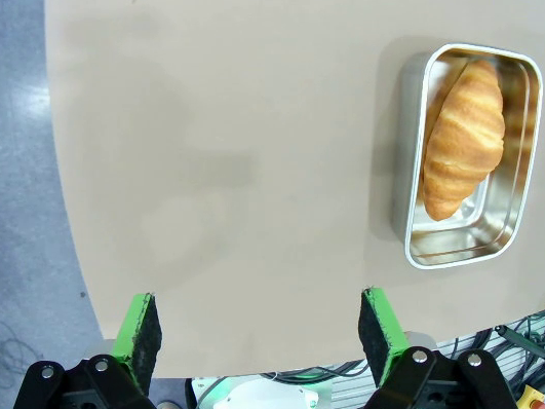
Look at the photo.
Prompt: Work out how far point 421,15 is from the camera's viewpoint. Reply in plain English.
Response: I'd say 26.9 cm.

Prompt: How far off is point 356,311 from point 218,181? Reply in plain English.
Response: Around 20.4 cm, point to point.

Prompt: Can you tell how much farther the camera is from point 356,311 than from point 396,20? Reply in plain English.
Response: Around 11.1 cm, I think.

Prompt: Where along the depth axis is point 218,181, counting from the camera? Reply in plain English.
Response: 30.4 cm, roughly.

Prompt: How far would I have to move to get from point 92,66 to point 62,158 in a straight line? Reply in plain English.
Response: That's roughly 8.2 cm.

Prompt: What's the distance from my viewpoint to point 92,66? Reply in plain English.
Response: About 25.4 cm.

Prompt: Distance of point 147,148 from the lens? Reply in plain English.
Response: Its depth is about 28.6 cm.

